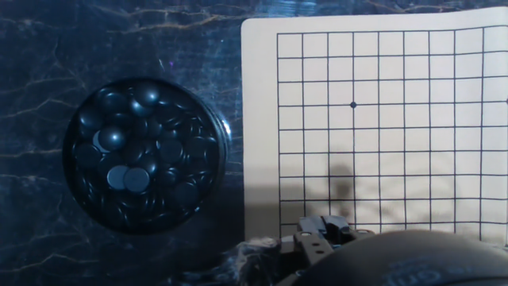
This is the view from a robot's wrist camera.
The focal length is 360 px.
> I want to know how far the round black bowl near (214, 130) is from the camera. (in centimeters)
Approximately 29.7 cm.
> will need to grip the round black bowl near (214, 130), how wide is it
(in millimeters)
Maybe 125 mm.
